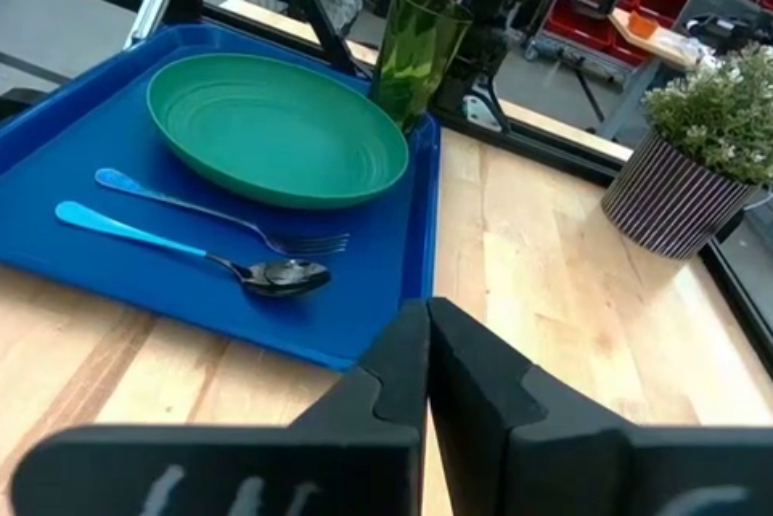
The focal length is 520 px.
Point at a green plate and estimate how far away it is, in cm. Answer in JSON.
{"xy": [275, 131], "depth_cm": 52.7}
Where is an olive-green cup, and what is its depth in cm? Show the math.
Position in the image: (428, 20)
Edges: (383, 45), (442, 73)
Size in pixels = sqrt((442 - 383)^2 + (73 - 45)^2) = 65 px
Physical size: about 6.9 cm
Depth = focal length * physical size / size in pixels = 520 * 6.9 / 65 = 55.2 cm
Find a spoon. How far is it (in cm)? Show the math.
Position in the image: (290, 277)
Edges: (67, 222), (319, 286)
Size in pixels = sqrt((319 - 67)^2 + (286 - 222)^2) = 260 px
Physical size: about 18.2 cm
Depth = focal length * physical size / size in pixels = 520 * 18.2 / 260 = 36.4 cm
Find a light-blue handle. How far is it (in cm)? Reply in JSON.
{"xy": [74, 212], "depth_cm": 36.7}
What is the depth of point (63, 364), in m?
0.29
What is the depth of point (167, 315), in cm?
30.9
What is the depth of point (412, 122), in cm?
59.1
